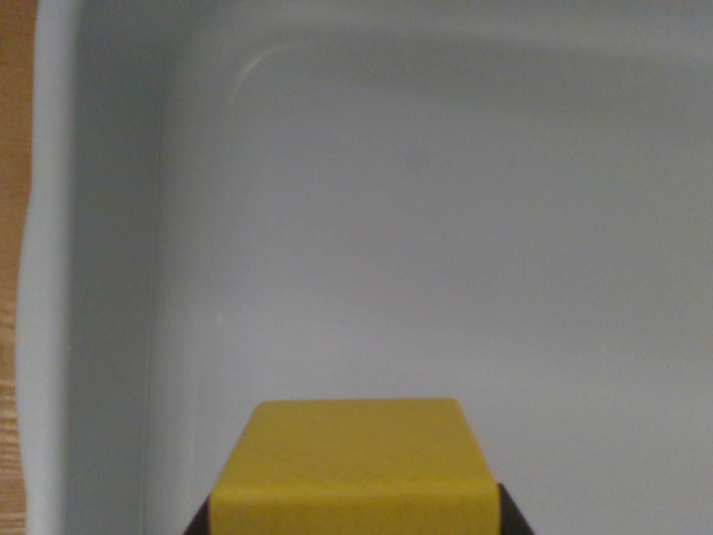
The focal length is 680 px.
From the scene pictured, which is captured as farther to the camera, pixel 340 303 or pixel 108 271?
pixel 340 303

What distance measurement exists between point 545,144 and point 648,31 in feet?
0.28

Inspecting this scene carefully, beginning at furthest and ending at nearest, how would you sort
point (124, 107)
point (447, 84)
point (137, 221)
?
point (447, 84) → point (137, 221) → point (124, 107)

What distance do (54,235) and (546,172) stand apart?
26.8 centimetres

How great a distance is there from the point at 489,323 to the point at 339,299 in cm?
9.3

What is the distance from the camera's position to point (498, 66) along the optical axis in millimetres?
395

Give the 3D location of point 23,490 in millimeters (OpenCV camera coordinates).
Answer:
(-207, 132, 421)

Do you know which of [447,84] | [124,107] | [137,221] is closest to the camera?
[124,107]

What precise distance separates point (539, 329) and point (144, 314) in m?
0.23

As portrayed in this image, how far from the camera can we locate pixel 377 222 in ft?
1.33

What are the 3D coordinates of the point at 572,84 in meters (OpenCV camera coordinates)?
(0.122, -0.111, 0.398)

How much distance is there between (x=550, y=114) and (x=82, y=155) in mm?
256

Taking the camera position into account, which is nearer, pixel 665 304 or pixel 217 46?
pixel 217 46

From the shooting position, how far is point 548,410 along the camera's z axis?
16.58 inches

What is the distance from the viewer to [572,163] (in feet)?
1.32

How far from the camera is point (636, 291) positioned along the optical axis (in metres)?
0.41

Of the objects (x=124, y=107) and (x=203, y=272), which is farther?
(x=203, y=272)

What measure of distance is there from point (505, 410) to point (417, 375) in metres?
0.06

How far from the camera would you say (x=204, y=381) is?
412mm

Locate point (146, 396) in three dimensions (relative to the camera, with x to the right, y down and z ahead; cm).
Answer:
(-12.6, 7.1, 40.2)

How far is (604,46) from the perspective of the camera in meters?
0.40

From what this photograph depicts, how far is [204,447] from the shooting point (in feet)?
1.37

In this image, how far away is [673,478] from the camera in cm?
42.9
